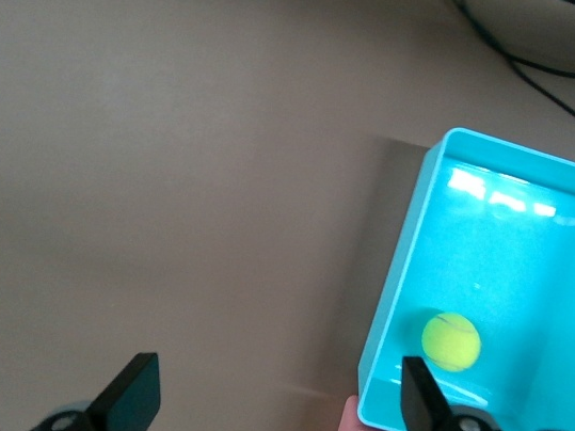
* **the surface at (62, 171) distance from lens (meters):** 0.534
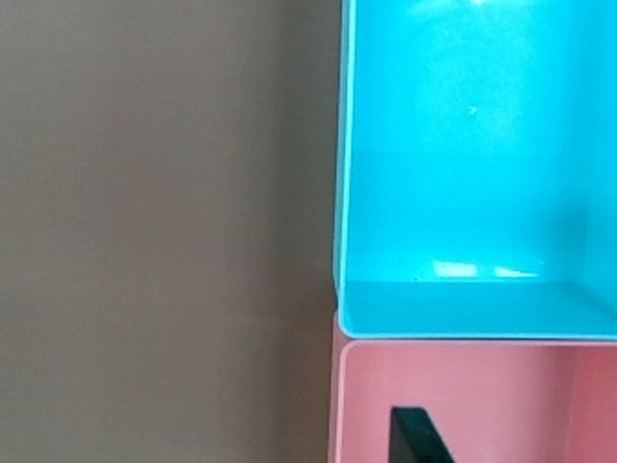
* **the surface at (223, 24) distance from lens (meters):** 0.562
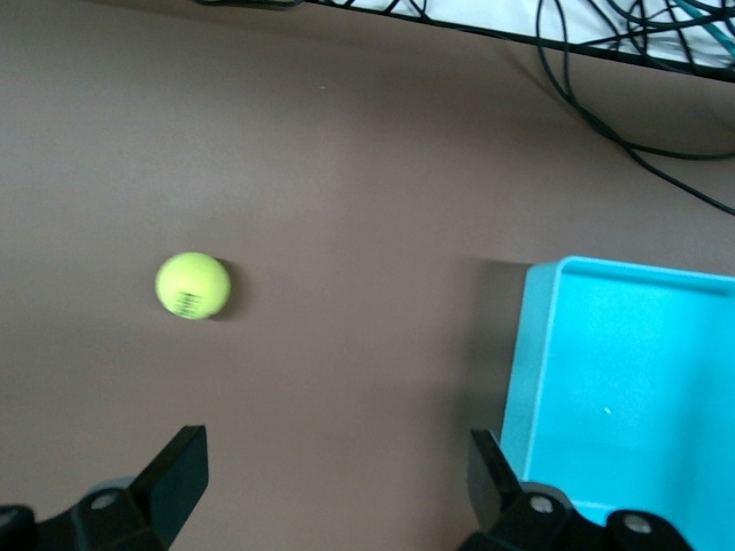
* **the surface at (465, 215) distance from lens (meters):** 0.476
